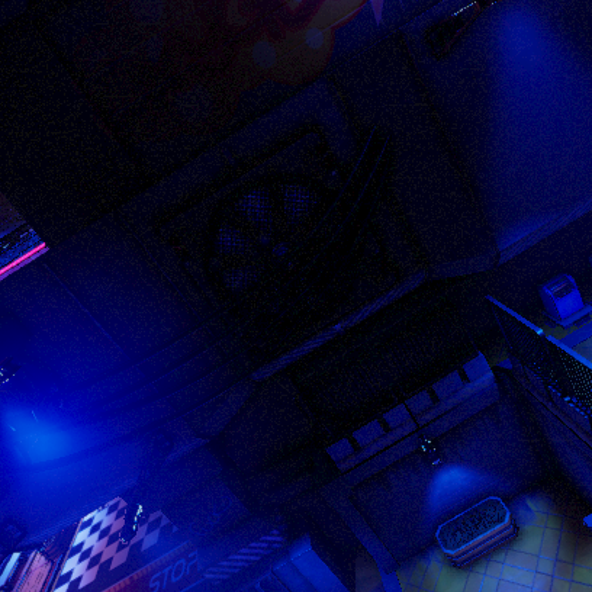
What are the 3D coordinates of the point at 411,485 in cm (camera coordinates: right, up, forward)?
(346, -562, 1345)

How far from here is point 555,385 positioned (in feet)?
32.7

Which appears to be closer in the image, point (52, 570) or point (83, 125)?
point (83, 125)

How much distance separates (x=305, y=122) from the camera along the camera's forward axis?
11.0m

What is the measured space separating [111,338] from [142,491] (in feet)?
10.9

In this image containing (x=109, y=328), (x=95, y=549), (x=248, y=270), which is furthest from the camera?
(x=95, y=549)

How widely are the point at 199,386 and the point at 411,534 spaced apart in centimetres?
818

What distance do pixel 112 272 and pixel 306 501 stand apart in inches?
375

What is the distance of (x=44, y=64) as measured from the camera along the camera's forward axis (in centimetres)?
1088

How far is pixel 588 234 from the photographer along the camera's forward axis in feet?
44.9

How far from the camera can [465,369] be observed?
1241 cm

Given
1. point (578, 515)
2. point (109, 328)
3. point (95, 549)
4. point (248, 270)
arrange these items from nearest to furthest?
point (109, 328) < point (248, 270) < point (578, 515) < point (95, 549)

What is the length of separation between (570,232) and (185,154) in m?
11.4

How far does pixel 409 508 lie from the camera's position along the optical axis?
13.7m

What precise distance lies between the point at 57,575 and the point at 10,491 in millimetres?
21335

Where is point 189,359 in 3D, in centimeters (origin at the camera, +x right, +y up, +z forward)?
(-186, -113, 836)

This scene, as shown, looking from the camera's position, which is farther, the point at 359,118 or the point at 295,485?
the point at 295,485

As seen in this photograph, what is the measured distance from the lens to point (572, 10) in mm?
9394

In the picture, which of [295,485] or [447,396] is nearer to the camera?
[447,396]

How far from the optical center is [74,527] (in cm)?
2829

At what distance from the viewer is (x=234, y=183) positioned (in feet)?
33.9

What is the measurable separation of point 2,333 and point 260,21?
8.88 m

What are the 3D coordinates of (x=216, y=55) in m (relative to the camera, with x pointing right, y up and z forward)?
(-1.83, 5.68, 11.26)
